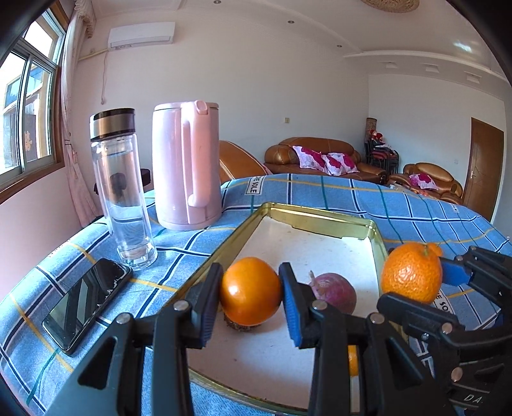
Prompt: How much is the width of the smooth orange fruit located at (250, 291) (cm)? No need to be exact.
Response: 3 centimetres

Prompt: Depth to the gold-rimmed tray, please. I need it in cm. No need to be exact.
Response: 31 centimetres

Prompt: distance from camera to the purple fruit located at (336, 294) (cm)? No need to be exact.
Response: 15 centimetres

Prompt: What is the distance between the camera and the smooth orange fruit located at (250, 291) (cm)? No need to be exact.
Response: 9 centimetres

